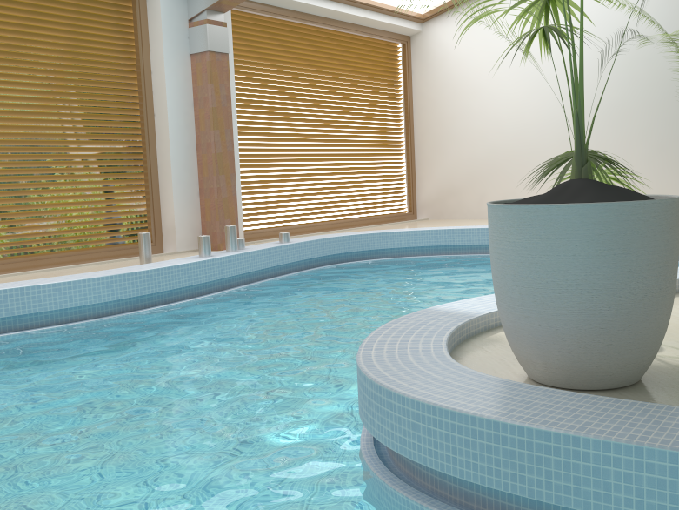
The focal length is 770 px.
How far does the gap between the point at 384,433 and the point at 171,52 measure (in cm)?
682

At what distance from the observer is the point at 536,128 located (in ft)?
37.5

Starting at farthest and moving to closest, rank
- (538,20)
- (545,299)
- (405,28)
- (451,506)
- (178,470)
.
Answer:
(405,28) > (538,20) > (178,470) > (545,299) > (451,506)

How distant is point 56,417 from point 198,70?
5.80m

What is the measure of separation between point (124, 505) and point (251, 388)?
1.35m

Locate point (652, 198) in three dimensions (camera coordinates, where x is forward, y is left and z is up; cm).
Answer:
(259, -106, 19)

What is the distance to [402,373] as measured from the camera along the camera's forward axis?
264 cm

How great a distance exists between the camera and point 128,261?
7.94 meters

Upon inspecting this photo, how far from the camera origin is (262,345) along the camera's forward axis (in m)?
4.80

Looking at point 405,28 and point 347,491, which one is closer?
point 347,491

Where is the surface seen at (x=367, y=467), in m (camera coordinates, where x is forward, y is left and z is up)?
(2.71, -0.10, -0.75)

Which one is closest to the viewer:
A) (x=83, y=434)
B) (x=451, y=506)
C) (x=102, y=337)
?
(x=451, y=506)

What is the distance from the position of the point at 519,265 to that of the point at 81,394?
2.39 m

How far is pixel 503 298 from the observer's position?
2.68 m

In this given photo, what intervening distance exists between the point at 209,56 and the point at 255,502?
22.3 feet

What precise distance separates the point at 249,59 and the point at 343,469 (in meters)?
8.18

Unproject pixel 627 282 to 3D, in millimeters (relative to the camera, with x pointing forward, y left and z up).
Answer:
(2435, -918, -87)

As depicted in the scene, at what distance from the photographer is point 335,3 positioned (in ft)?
35.0

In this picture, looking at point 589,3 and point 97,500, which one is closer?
point 97,500

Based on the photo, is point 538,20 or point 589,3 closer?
point 538,20

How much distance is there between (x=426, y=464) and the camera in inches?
92.0

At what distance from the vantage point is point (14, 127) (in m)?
7.55

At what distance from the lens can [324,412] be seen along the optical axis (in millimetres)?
3379
